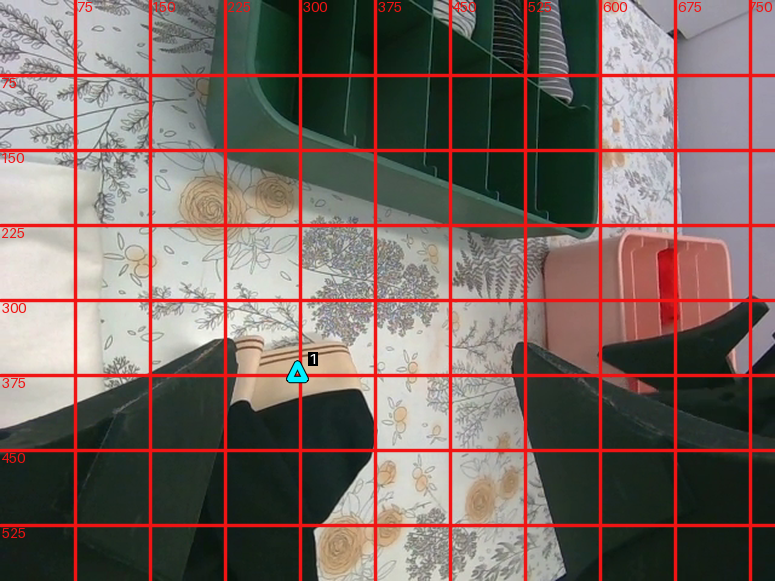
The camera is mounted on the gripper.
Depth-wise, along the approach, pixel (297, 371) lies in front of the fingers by 6.4cm.
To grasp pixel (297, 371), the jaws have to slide left.
